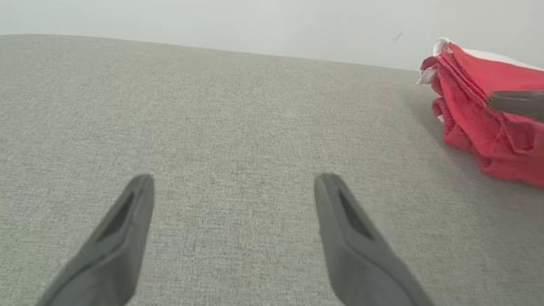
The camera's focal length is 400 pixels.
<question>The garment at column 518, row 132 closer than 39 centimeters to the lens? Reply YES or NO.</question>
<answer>YES.</answer>
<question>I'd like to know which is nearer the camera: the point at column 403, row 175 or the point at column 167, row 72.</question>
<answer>The point at column 403, row 175.</answer>
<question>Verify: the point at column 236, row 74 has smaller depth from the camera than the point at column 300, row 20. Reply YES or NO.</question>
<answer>YES.</answer>
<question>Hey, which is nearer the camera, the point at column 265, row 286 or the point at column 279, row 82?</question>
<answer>The point at column 265, row 286.</answer>
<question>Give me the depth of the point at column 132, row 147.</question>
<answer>28.7 centimeters.</answer>
